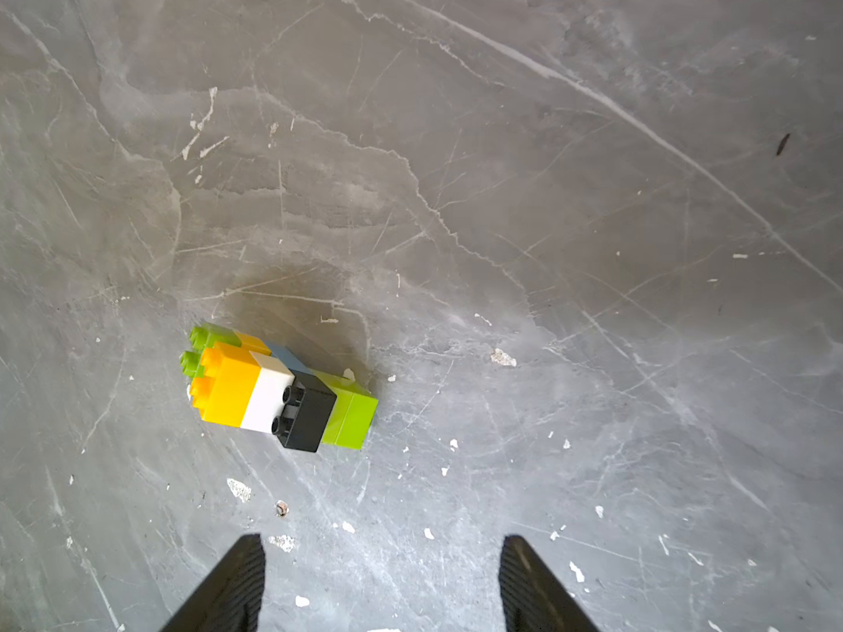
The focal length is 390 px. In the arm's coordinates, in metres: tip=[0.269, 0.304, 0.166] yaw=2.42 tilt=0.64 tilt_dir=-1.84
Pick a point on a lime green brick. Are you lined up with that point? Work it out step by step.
Lime green brick: pixel (354, 407)
Going straight down, the gripper lands at: (455, 446)
Offset right in the image ≈ -0.056 m
Offset up in the image ≈ 0.023 m
Image right, in the arm's axes = (cos(yaw), sin(yaw)) = (cos(2.42), sin(2.42)) = (-0.751, 0.661)
Image up, in the arm's axes = (-sin(yaw), cos(yaw)) = (-0.661, -0.751)
Move = offset right × image right + offset up × image up = -0.056 × (-0.751, 0.661) + 0.023 × (-0.661, -0.751) = (0.027, -0.054) m
New position = tip + move = (0.269, 0.304) + (0.027, -0.054) = (0.296, 0.250) m
Length of the move = √(0.027² + (-0.054)²) = 0.060 m
Lined up (within 0.02 m)? 0.060 ≥ 0.02, so no
